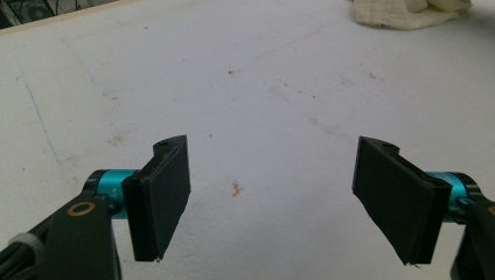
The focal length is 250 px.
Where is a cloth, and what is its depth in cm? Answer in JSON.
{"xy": [403, 13], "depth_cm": 33.0}
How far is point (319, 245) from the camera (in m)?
0.147
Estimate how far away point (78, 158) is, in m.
0.189
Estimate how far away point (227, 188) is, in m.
0.172
